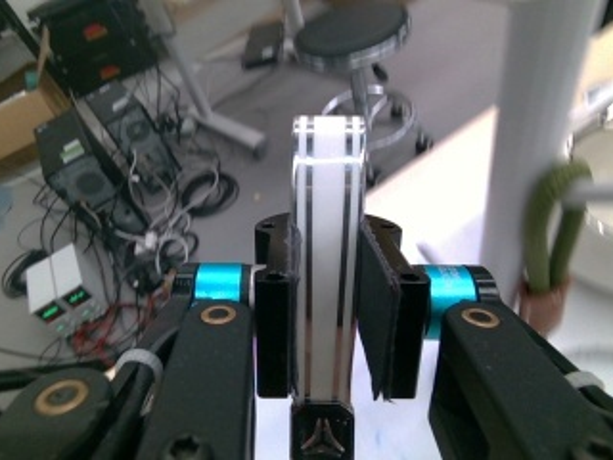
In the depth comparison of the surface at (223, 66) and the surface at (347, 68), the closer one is the surface at (347, 68).
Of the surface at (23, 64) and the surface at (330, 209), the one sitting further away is the surface at (23, 64).
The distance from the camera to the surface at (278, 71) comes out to 2.0 m.
